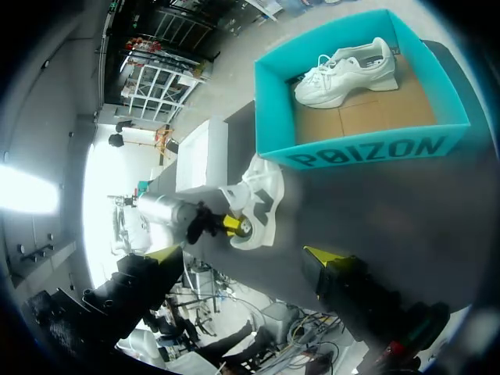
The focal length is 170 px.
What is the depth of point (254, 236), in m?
0.428
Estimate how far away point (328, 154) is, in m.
0.265
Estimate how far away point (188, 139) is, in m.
0.801
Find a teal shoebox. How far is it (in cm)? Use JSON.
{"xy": [271, 129], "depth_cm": 35.5}
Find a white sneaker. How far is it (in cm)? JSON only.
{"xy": [255, 197], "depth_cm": 43.3}
